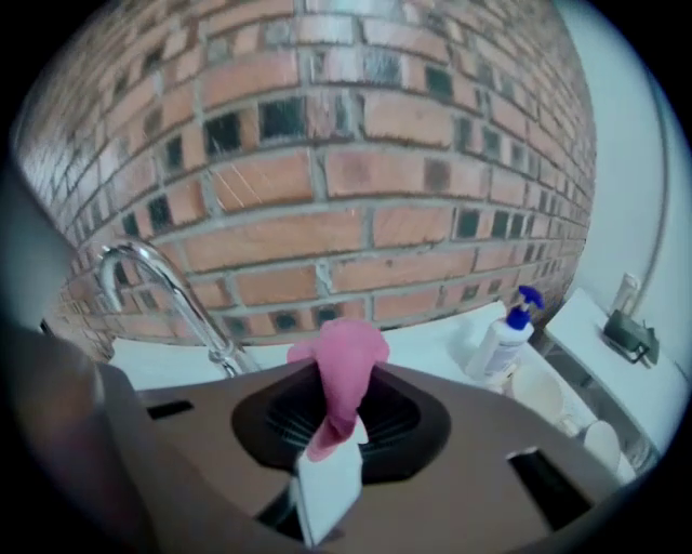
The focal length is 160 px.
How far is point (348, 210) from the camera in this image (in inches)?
6.97

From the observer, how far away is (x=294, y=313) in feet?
0.759

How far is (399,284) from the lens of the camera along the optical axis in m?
0.235

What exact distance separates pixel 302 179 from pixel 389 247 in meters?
0.132

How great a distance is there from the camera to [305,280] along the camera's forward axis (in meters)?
0.210

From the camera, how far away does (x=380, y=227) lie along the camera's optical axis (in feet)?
0.629

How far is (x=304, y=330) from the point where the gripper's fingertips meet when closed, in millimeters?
159

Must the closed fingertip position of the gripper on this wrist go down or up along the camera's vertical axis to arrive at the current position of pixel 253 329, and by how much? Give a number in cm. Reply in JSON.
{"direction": "down", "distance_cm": 3.5}

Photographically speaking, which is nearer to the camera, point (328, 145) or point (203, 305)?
point (328, 145)

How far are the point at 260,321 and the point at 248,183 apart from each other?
0.634 feet

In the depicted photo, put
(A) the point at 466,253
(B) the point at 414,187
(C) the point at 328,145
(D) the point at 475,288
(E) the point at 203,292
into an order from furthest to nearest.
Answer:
(D) the point at 475,288 → (A) the point at 466,253 → (E) the point at 203,292 → (B) the point at 414,187 → (C) the point at 328,145

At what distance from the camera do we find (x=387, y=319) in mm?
265

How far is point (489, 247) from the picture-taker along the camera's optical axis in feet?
0.755

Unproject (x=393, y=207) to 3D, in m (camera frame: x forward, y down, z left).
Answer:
(0.182, -0.081, -0.057)

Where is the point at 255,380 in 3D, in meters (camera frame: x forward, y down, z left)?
(0.063, 0.049, 0.042)

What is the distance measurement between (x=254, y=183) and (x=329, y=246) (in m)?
0.110

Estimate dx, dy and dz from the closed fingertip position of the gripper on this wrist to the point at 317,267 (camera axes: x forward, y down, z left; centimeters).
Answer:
(9.8, -6.2, 2.8)

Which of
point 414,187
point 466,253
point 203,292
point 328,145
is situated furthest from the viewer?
point 466,253

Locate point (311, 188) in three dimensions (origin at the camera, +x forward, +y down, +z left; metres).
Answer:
(0.160, -0.092, 0.036)

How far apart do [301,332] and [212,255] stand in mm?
172

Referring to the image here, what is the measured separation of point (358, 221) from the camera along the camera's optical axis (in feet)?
0.605

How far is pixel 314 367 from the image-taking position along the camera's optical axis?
0.083 meters

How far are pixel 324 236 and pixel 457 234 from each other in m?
0.194

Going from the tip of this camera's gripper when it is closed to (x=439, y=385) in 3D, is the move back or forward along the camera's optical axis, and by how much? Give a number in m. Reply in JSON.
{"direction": "back", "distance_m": 0.048}

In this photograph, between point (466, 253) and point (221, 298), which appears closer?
point (221, 298)

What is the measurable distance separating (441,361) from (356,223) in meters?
0.275

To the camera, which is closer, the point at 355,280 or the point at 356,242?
the point at 356,242
